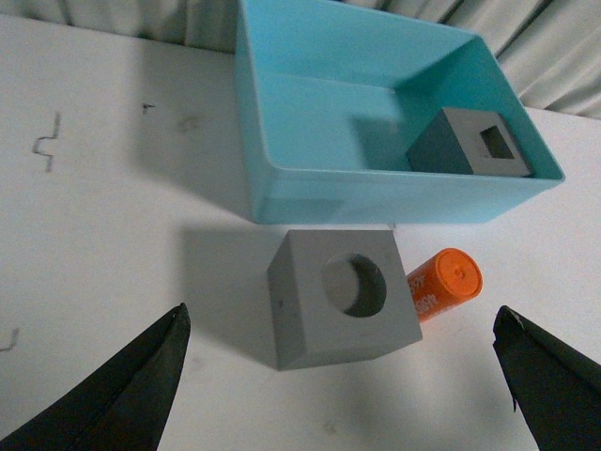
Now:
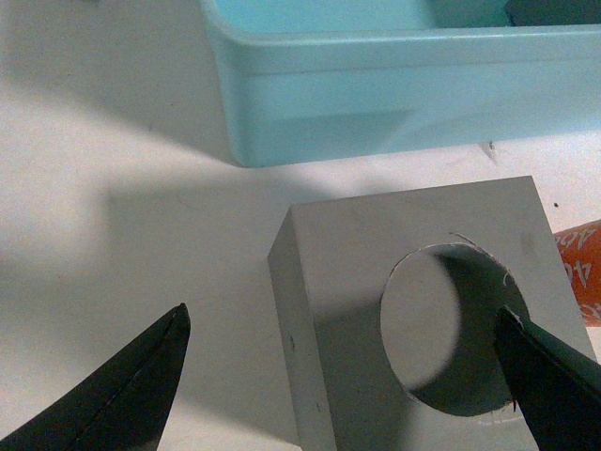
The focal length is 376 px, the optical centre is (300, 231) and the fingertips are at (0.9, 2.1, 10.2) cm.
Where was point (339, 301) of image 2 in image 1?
[307, 268]
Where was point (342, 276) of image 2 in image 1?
[308, 259]
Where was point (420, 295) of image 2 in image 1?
[341, 276]
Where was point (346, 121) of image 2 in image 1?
[314, 203]
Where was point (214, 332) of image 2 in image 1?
[234, 306]
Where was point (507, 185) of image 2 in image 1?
[381, 233]
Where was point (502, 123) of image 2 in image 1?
[394, 213]
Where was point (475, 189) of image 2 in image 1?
[366, 233]
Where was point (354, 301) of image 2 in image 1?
[313, 269]
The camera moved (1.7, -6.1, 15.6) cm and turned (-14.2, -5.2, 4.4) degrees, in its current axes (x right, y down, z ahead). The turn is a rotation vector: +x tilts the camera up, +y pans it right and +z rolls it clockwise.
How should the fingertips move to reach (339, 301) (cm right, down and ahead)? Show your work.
In image 1: (307, 268)
Lens distortion: small
Without the rotation = (307, 268) rotated by (14.2, 5.2, -4.4) degrees = (341, 172)
Parallax in y = 172 - 301 = -129 px
Pixels from centre = 172 - 231 = -59 px
Depth = (focal length × move down - pixels from centre × move ahead) / parallax = (376 × (-6.1) - (-59) × 15.6) / (-129) = (-2293.6 - (-920.4)) / (-129) = -1373.2 / (-129) = 10.6 cm
Right of the camera = (x - centre x) × depth / focal length = (339 - 300) × 10.6 / 376 = 1.1 cm
Down from the camera = (y - centre y) × depth / focal length = (301 - 231) × 10.6 / 376 = 2.0 cm
From the fingertips = (right, down, depth) - fingertips = (1.1, 2.0, 10.6) - (0.9, 2.1, 10.2) = (0.2, -0.1, 0.4) cm
Between the fingers? yes
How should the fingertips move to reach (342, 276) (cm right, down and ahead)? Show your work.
In image 1: (308, 259)
Lens distortion: small
Without the rotation = (308, 259) rotated by (14.2, 5.2, -4.4) degrees = (341, 163)
Parallax in y = 163 - 276 = -113 px
Pixels from centre = 163 - 231 = -68 px
Depth = (focal length × move down - pixels from centre × move ahead) / parallax = (376 × (-6.1) - (-68) × 15.6) / (-113) = (-2293.6 - (-1060.8)) / (-113) = -1232.8 / (-113) = 10.9 cm
Right of the camera = (x - centre x) × depth / focal length = (342 - 300) × 10.9 / 376 = 1.2 cm
Down from the camera = (y - centre y) × depth / focal length = (276 - 231) × 10.9 / 376 = 1.3 cm
From the fingertips = (right, down, depth) - fingertips = (1.2, 1.3, 10.9) - (0.9, 2.1, 10.2) = (0.3, -0.8, 0.7) cm
Between the fingers? maybe
